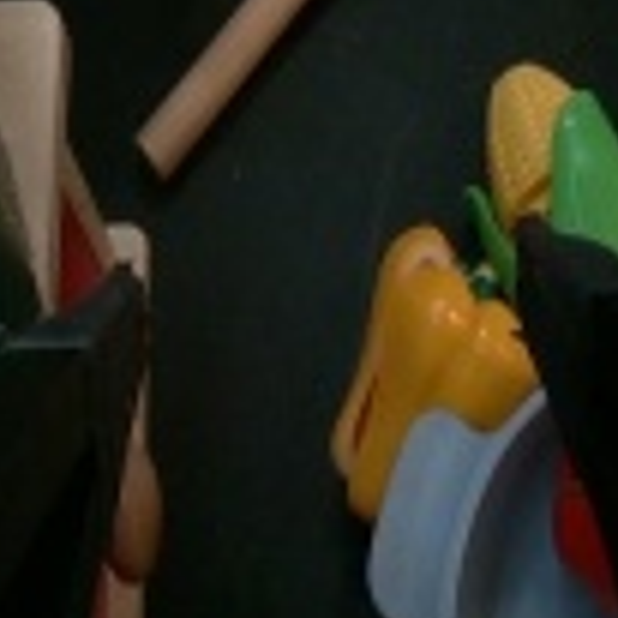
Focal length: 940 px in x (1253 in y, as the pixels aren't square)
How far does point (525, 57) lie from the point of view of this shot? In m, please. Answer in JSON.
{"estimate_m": 0.322}
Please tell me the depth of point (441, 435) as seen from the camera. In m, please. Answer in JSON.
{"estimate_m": 0.234}
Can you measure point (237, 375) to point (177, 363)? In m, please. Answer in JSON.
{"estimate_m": 0.019}
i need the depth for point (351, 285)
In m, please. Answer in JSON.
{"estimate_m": 0.303}
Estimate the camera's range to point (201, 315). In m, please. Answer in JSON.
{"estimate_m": 0.302}
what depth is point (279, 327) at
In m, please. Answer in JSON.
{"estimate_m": 0.301}
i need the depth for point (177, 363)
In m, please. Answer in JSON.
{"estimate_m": 0.299}
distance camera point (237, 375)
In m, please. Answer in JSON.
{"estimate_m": 0.298}
